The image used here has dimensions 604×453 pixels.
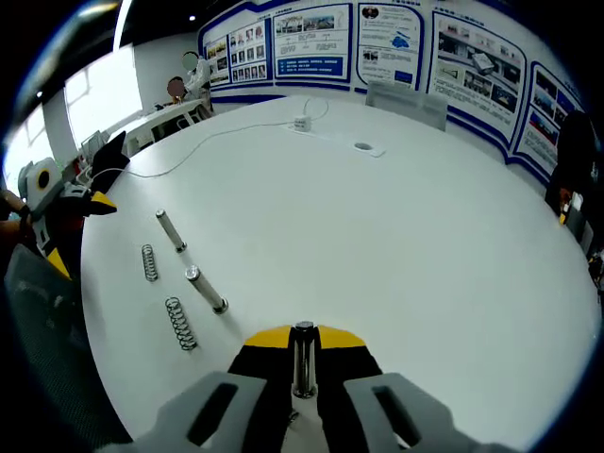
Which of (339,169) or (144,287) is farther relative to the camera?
(339,169)

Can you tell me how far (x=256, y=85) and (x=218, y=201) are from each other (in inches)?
128.91

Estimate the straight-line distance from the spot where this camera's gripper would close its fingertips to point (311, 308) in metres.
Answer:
0.038

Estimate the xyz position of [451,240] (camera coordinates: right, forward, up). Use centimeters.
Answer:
(19.6, 21.5, -1.0)

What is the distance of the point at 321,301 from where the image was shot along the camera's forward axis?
0.550 feet

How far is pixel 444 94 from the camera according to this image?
1156 mm

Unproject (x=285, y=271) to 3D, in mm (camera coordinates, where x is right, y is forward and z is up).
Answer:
(-19, 189, -37)

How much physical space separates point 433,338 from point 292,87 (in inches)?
114.51

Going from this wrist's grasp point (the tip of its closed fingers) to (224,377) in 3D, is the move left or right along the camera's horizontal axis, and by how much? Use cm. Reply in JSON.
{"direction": "left", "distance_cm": 3.2}

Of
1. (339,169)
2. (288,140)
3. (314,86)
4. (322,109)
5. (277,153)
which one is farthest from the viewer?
(314,86)

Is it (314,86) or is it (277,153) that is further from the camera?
(314,86)

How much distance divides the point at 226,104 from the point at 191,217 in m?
4.185

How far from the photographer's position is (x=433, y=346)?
129 millimetres

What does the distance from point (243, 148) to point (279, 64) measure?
2663mm

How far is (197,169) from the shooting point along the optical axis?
0.341 m

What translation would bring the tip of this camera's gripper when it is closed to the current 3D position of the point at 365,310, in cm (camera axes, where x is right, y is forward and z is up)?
(4.9, 3.4, -0.7)

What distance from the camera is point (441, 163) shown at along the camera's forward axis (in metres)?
0.380

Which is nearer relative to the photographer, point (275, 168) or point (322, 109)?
point (275, 168)

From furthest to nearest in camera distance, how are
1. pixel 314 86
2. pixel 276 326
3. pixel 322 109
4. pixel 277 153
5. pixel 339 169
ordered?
pixel 314 86
pixel 322 109
pixel 277 153
pixel 339 169
pixel 276 326

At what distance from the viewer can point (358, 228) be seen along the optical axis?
22.8 cm

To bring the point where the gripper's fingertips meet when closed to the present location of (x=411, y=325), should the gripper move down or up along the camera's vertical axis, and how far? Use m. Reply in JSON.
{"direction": "down", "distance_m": 0.021}

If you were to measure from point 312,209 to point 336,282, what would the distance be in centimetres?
10.7

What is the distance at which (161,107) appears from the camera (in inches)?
80.96

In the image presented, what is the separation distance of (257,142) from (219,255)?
1.062 feet

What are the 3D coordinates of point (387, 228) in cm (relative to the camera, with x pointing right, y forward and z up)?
(10.0, 22.8, 0.5)

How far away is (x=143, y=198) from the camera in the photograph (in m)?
0.286

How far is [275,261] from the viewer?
197 mm
